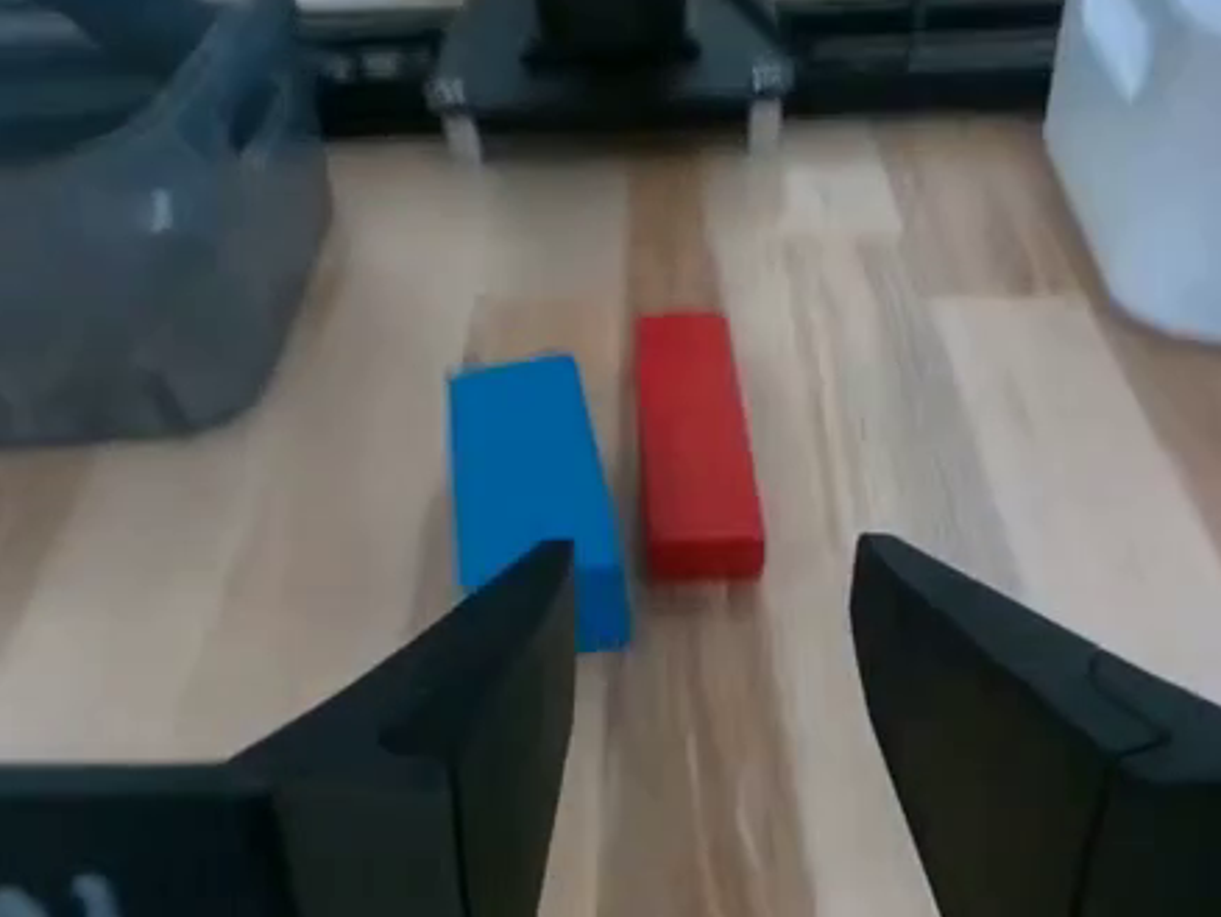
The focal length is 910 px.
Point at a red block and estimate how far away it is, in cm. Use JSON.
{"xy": [695, 441], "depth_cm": 20.8}
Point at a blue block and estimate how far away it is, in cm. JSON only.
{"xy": [539, 494], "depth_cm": 17.9}
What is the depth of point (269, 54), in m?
0.24
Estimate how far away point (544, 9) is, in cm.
31.3
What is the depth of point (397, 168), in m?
0.33
